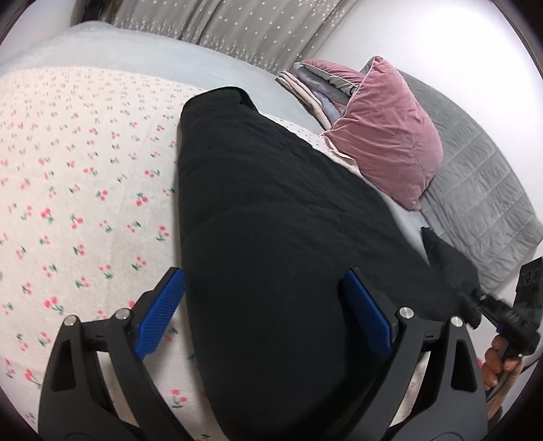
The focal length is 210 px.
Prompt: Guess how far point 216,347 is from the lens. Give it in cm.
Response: Roughly 9.3 centimetres from the viewpoint.

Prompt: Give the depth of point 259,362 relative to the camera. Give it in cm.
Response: It's 8.3 centimetres away.

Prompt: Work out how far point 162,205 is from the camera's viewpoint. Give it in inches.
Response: I'd say 7.5 inches.

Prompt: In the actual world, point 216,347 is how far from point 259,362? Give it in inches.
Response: The distance is about 1.0 inches.

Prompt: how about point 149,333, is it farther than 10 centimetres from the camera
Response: nope

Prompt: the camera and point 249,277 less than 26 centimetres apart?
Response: yep

